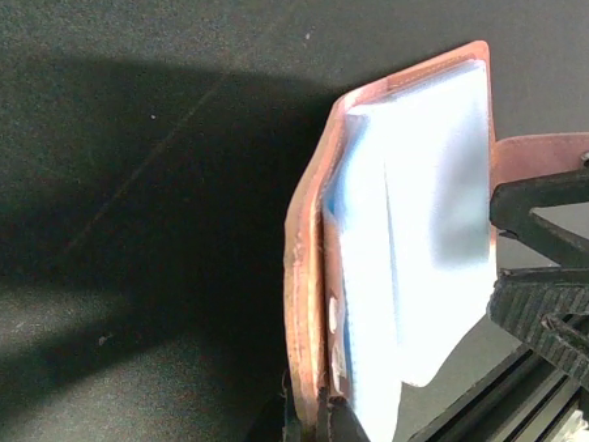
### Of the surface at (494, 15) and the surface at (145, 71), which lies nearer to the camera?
The surface at (145, 71)

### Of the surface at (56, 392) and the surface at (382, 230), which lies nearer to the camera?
The surface at (56, 392)

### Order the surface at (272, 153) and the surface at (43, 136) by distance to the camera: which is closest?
The surface at (43, 136)

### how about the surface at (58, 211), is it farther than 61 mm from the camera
Yes

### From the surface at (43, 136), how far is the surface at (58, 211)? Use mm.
13 mm

